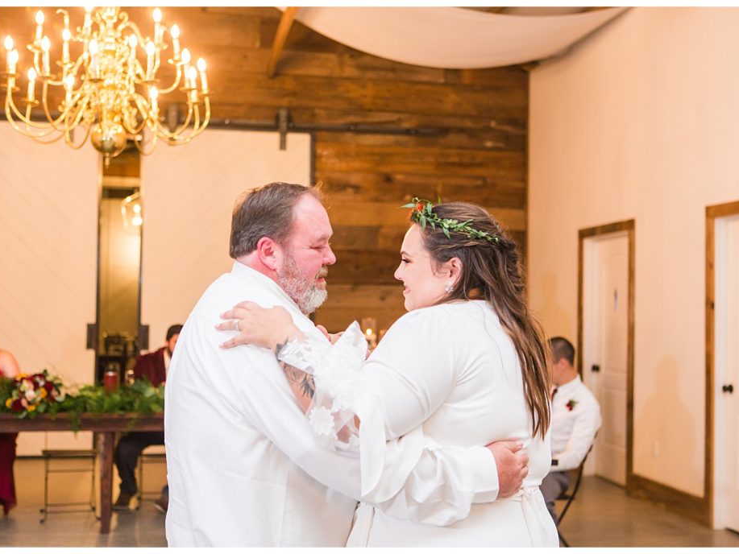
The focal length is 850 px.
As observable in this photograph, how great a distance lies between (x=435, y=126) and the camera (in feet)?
31.3

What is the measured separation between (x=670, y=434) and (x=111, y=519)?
4247 millimetres

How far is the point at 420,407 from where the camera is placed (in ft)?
5.69

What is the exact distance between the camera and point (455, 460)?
180 centimetres

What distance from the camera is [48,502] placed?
661 centimetres

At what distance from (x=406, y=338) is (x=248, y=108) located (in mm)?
7724

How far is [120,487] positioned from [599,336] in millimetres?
4550

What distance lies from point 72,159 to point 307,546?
769 centimetres

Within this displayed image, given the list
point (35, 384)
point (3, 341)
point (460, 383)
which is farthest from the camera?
point (3, 341)

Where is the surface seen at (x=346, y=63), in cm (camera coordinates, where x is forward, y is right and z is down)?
(933, -25, -234)

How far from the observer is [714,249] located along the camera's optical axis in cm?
618

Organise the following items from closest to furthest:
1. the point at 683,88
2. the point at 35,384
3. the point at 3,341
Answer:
the point at 35,384 < the point at 683,88 < the point at 3,341

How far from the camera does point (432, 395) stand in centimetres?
175

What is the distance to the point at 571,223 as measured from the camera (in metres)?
8.66

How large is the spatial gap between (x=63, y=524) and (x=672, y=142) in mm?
5393

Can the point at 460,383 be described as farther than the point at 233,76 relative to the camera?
No

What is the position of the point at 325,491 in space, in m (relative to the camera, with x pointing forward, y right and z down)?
(2.02, -0.10, 0.51)

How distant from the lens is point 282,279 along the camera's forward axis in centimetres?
214

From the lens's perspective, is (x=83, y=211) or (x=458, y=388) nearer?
(x=458, y=388)

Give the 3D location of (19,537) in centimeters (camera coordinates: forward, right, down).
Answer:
(555, -226, 169)

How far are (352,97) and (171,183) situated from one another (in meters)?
2.17

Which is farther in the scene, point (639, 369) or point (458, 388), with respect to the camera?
point (639, 369)

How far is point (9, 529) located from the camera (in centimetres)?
575
